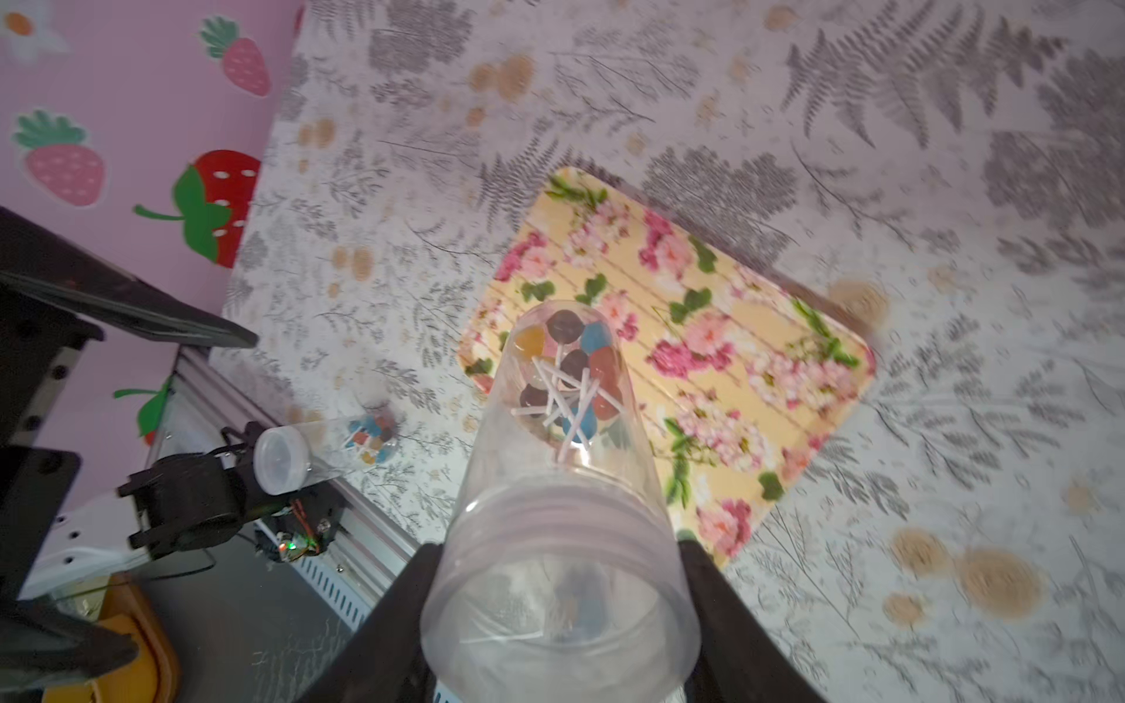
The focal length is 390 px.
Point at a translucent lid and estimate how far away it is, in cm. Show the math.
Location: (283, 460)
Endpoints: (254, 460), (310, 460)
Apparent size = 310 - 254 = 56 px
Real size ≈ 5.3 cm
Distance from the camera = focal length · real size / apparent size = 390 · 5.3 / 56 = 36.9 cm
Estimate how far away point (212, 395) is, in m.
0.593
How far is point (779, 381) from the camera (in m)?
0.303
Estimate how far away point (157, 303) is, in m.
0.163
